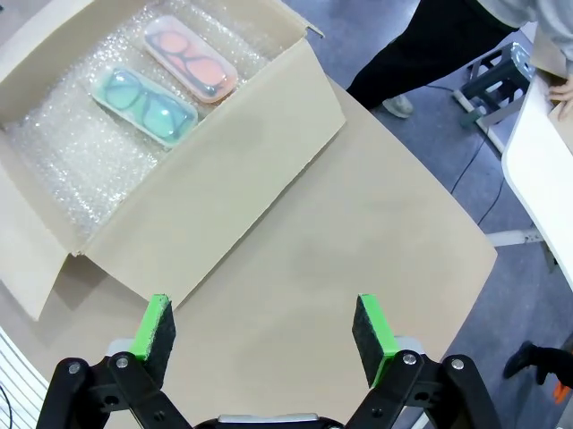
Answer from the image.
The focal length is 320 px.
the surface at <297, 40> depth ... 363 millimeters
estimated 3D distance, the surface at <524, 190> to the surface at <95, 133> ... 754 millimeters
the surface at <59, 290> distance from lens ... 335 millimeters
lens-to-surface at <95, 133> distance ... 366 millimeters
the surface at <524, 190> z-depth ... 529 millimeters
